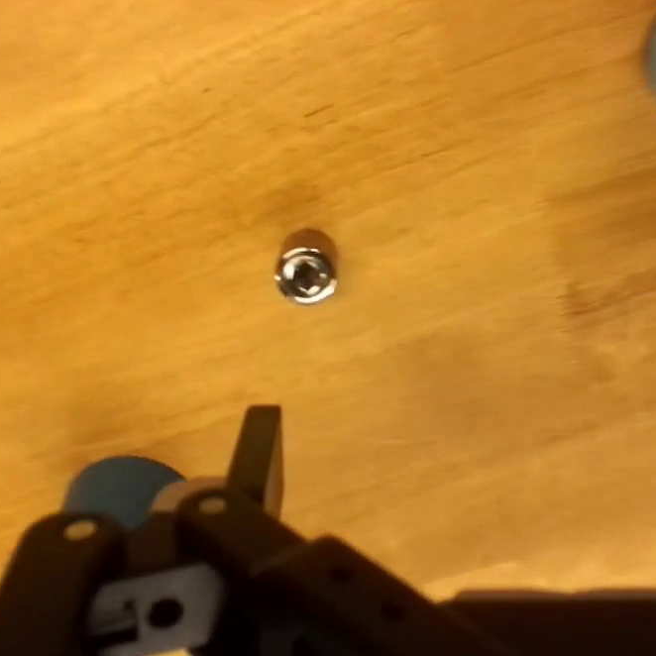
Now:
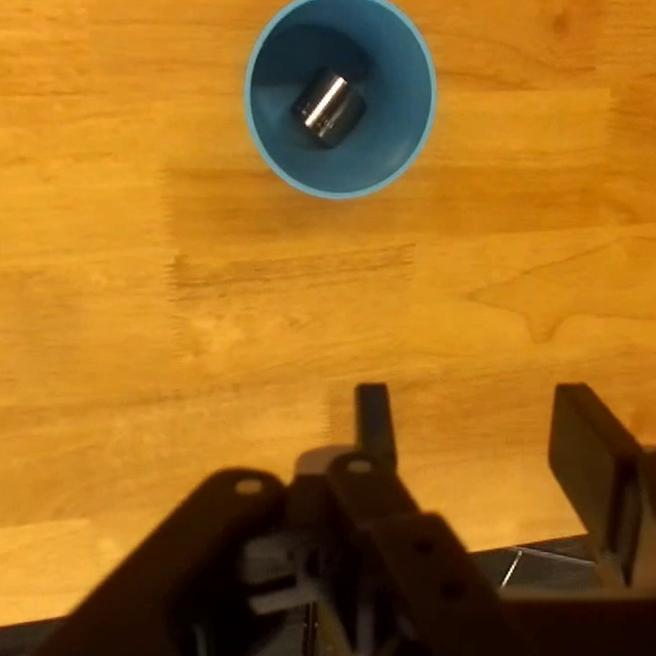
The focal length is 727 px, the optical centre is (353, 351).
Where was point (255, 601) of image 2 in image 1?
on the gripper
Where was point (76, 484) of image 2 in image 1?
[498, 529]
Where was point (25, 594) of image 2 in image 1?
hidden
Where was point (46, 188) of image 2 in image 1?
[429, 252]
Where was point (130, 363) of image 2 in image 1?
[534, 403]
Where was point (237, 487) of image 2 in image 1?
on the gripper
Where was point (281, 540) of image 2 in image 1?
on the gripper
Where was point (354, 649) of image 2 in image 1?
on the gripper
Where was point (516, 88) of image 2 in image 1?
out of view
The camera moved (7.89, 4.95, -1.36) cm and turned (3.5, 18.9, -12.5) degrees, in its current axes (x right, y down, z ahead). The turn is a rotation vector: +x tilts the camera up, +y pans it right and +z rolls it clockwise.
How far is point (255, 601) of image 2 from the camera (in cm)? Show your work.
In image 1: it moves with the camera, so can't triangulate
Depth by eye ≈ 11.5 cm
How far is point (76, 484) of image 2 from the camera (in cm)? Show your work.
In image 1: (498, 529)
Lens distortion: small
Without the rotation = (498, 529) rotated by (-3.5, -18.9, 12.5) degrees = (210, 578)
Shift in x = 210 - 76 = 134 px
Pixels from centre = 210 - 353 = -143 px
Depth = (focal length * move right - pixels from centre * move ahead) / shift = (727 * 7.89 - (-143) * (-1.36)) / 134 = (5736.03 - 194.48) / 134 = 5541.55 / 134 = 41.4 cm
